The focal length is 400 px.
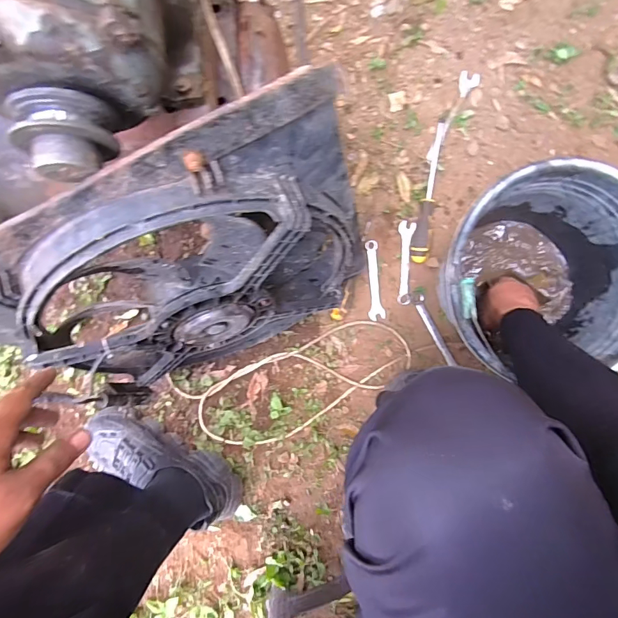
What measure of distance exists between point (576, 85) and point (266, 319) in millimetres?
653

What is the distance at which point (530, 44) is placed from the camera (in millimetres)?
683

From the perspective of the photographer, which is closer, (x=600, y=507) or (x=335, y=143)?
(x=600, y=507)

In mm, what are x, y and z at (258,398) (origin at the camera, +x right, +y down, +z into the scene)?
(-92, 162, 726)

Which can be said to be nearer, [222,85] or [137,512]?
[222,85]

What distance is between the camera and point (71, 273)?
1.131 feet

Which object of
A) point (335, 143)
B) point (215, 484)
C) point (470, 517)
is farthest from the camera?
point (215, 484)

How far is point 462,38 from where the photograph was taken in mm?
696

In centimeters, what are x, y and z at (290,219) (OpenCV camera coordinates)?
(-1.7, -8.2, 37.1)

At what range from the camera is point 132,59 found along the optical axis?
27.8cm

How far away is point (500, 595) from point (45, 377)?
0.349 m

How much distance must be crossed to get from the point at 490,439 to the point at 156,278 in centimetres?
35.8

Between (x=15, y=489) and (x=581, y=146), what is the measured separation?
86.5 cm

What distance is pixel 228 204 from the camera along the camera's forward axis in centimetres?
35.3

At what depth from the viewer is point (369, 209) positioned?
0.719m

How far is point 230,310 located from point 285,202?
6.38 inches

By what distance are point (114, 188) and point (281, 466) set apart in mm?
563

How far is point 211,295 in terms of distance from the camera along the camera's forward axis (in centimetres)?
44.0

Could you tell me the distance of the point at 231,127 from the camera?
1.024 feet

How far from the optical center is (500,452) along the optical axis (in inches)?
8.05

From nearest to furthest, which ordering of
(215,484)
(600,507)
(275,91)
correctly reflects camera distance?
(600,507), (275,91), (215,484)

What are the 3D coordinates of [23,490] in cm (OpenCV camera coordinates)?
(-18.3, 11.6, 25.2)

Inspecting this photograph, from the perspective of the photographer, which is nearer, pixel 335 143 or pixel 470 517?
pixel 470 517
